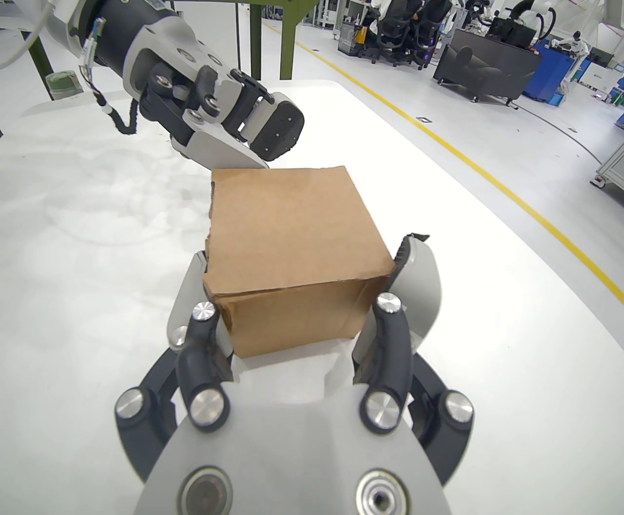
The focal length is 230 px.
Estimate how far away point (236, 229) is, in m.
0.108
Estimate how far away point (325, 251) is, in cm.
10.5
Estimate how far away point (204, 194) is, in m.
0.244
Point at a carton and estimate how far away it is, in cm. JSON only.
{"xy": [287, 230], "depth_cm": 11.1}
